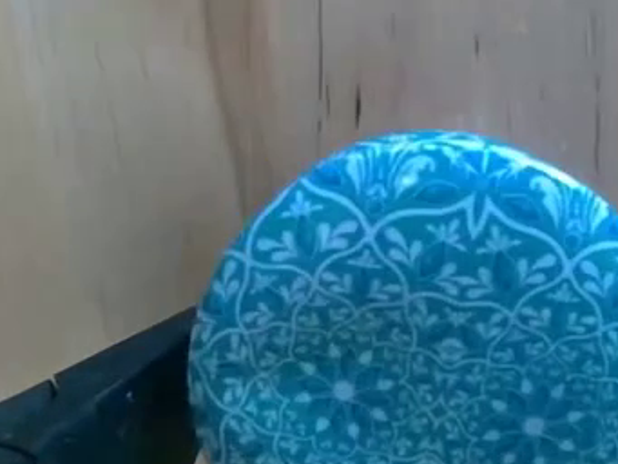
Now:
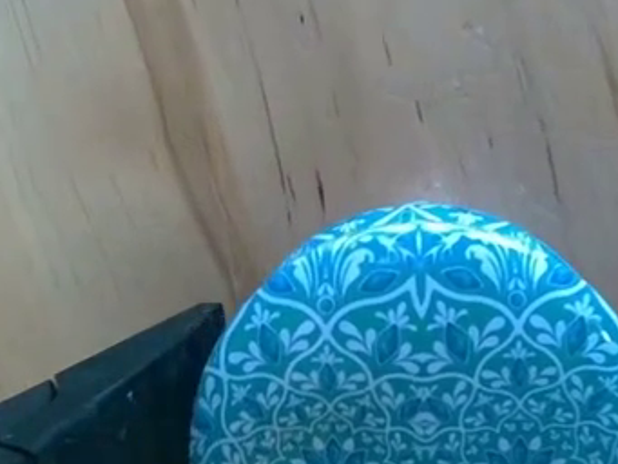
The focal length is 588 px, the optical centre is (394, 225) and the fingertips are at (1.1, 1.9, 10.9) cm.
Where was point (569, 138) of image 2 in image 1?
out of view
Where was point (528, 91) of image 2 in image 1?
[592, 50]
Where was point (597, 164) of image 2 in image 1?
out of view
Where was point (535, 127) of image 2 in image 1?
[590, 88]
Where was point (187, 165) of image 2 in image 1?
[222, 49]
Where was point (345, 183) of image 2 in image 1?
[384, 104]
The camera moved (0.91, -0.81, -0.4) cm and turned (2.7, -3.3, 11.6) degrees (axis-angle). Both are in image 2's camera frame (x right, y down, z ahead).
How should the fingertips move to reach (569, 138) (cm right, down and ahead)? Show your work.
In image 1: out of view, so can't triangulate
Estimated depth ≈ 10.0 cm
Right of the camera = (x - centre x) × depth / focal length = (569 - 394) × 10.0 / 588 = 3.0 cm
Down from the camera = (y - centre y) × depth / focal length = (138 - 225) × 10.0 / 588 = -1.5 cm
From the fingertips = (right, down, depth) - fingertips = (3.0, -1.5, 10.0) - (1.1, 1.9, 10.9) = (1.9, -3.4, -0.9) cm
Is that point where the fingertips would close? no
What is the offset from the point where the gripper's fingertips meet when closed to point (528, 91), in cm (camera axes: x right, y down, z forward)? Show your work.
In image 1: (592, 50)
Lens distortion: small
Corrected for the turn = (592, 50) rotated by (-2.7, 3.3, -11.6) degrees = (590, 37)
Parallax in x = 590 - 528 = 62 px
Pixels from centre = 590 - 394 = 196 px
Depth = (focal length × move right - pixels from centre × move ahead) / parallax = (588 × 0.91 - 196 × (-0.4)) / 62 = (535.08 - (-78.4)) / 62 = 613.48 / 62 = 9.9 cm
Right of the camera = (x - centre x) × depth / focal length = (528 - 394) × 9.9 / 588 = 2.3 cm
Down from the camera = (y - centre y) × depth / focal length = (91 - 225) × 9.9 / 588 = -2.3 cm
From the fingertips = (right, down, depth) - fingertips = (2.3, -2.3, 9.9) - (1.1, 1.9, 10.9) = (1.2, -4.2, -1.0) cm
Is that point where the fingertips would close? no
